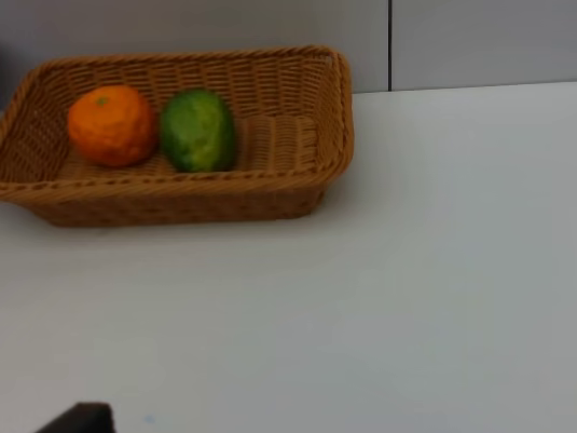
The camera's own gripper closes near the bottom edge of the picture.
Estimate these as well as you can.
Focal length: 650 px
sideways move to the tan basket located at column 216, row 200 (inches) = 4.0 left
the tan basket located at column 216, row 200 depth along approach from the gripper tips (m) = 0.379
